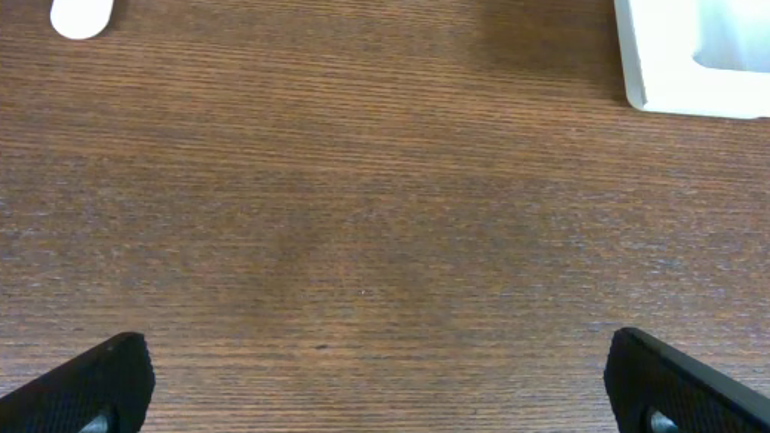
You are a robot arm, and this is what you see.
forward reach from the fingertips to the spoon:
13.4 cm.
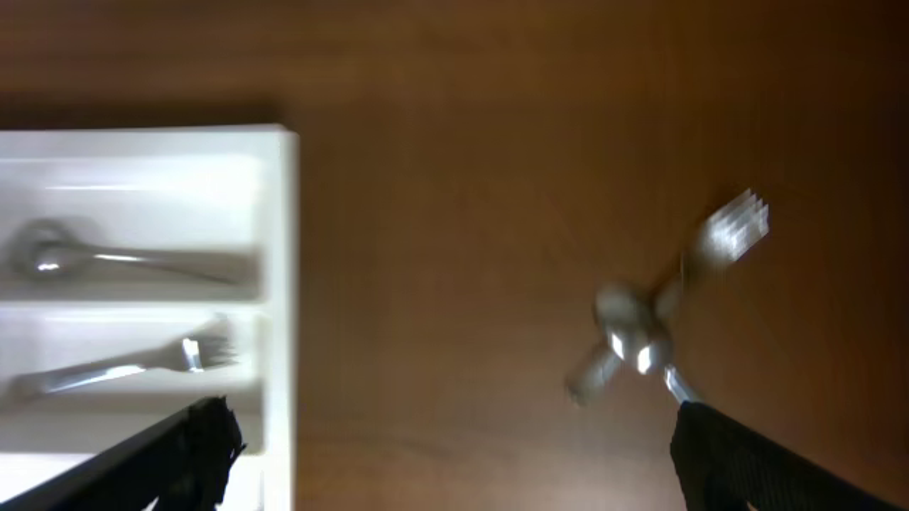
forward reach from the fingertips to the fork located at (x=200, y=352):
21.5 cm.
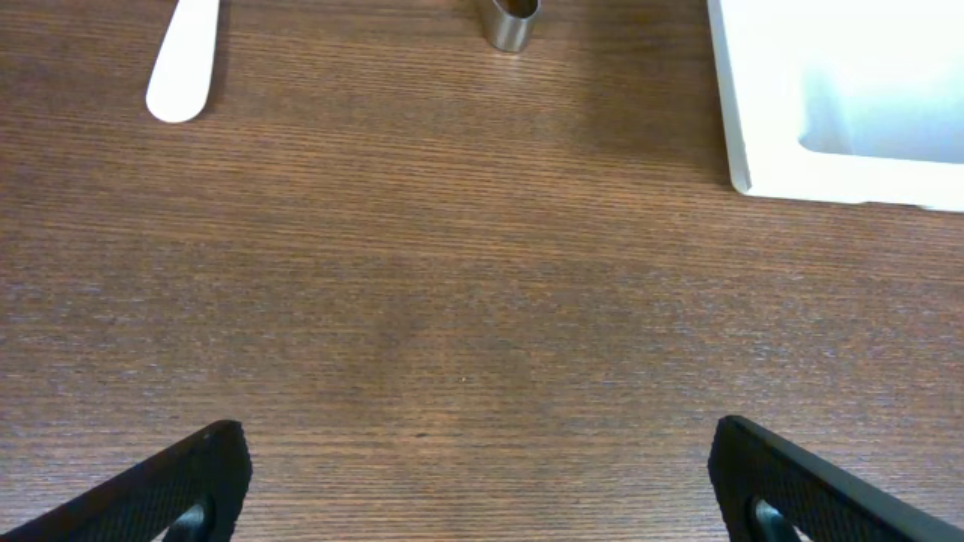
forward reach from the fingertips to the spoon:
13.4 cm.
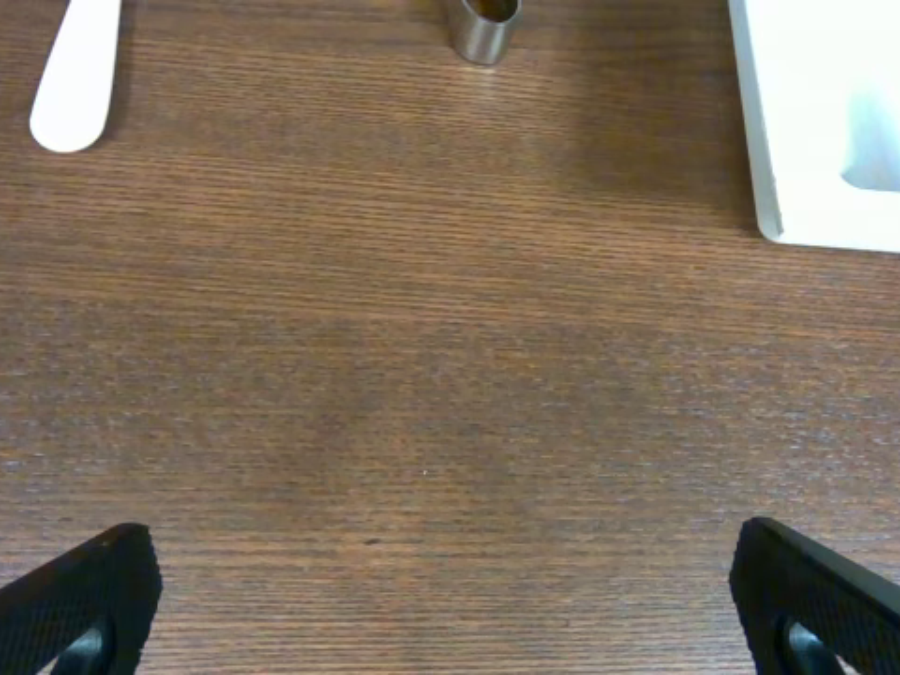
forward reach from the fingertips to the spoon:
13.4 cm.
